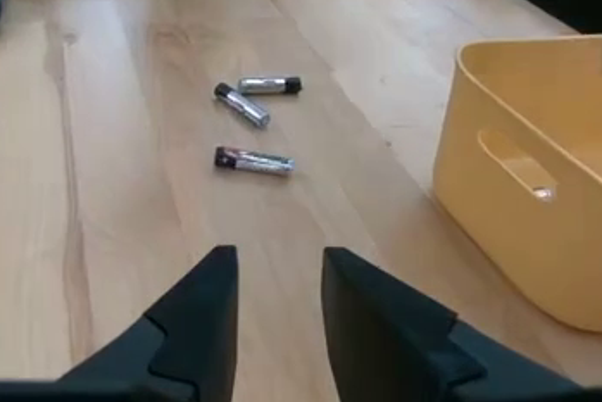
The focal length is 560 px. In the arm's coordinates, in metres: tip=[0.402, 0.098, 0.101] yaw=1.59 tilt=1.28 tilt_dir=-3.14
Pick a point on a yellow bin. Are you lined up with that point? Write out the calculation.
Yellow bin: at (589, 251)
Where the gripper would land, going straight down: below the image
Gap right in the image ≈ 0.135 m
Gap up in the image ≈ 0.078 m
Image right, in the arm's axes = (cos(yaw), sin(yaw)) = (cos(1.59), sin(1.59)) = (-0.019, 1.000)
Image up, in the arm's axes = (-sin(yaw), cos(yaw)) = (-1.000, -0.019)
Move = gap right * image right + gap up * image up = 0.135 * (-0.019, 1.000) + 0.078 * (-1.000, -0.019) = (-0.081, 0.134) m
New position = tip + move = (0.402, 0.098) + (-0.081, 0.134) = (0.321, 0.232) m
Distance to move = sqrt((-0.081)^2 + 0.134^2) = 0.157 m
Lined up (within 0.02 m)? 0.157 >= 0.02, so no
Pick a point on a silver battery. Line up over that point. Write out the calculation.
Silver battery: at (232, 97)
Where the gripper would land, going straight down: below the image
Gap right in the image ≈ -0.004 m
Gap up in the image ≈ 0.234 m
Image right, in the arm's axes = (cos(yaw), sin(yaw)) = (cos(1.59), sin(1.59)) = (-0.019, 1.000)
Image up, in the arm's axes = (-sin(yaw), cos(yaw)) = (-1.000, -0.019)
Move = gap right * image right + gap up * image up = -0.004 * (-0.019, 1.000) + 0.234 * (-1.000, -0.019) = (-0.234, -0.008) m
New position = tip + move = (0.402, 0.098) + (-0.234, -0.008) = (0.168, 0.090) m
Distance to move = sqrt((-0.234)^2 + (-0.008)^2) = 0.234 m
Already lined up (within 0.02 m)? 0.234 >= 0.02, so no
